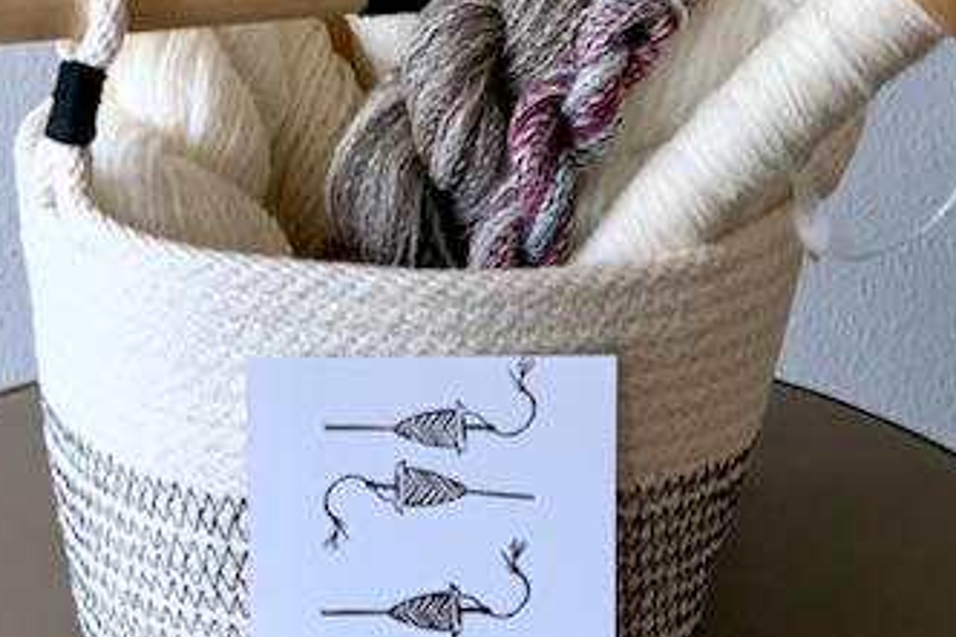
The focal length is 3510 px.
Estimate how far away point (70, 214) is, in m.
0.88
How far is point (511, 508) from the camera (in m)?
0.86
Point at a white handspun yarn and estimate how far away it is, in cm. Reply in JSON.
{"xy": [231, 67], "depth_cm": 92.3}
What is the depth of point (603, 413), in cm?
86.3
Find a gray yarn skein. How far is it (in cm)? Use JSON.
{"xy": [525, 12], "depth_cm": 88.3}
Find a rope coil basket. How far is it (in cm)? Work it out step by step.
Position in the image: (234, 309)
Edge pixels: (50, 436), (764, 402)
Size in the image = √((764 − 50)² + (436 − 402)²) = 715 px
Physical size ≈ 18.1 cm
Distance = focal length × physical size / size in the image = 3510 × 18.1 / 715 = 88.9 cm
